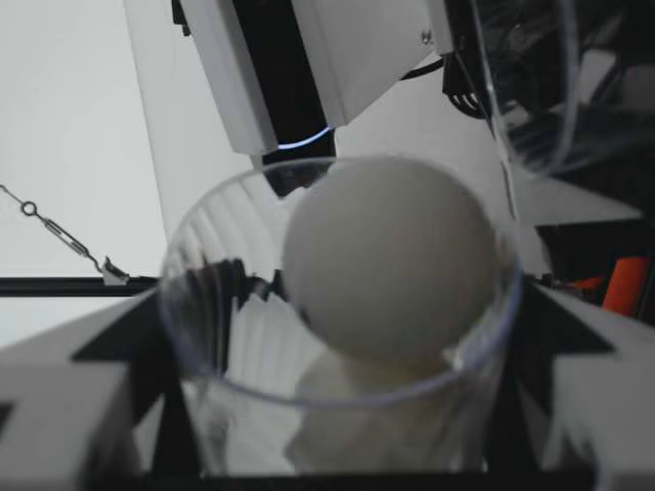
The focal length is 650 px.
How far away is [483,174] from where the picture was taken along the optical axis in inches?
33.77

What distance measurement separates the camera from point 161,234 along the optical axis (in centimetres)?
84.0

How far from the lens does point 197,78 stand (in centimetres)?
79.1

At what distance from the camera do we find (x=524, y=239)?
88.8 centimetres

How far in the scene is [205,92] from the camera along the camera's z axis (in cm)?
79.5
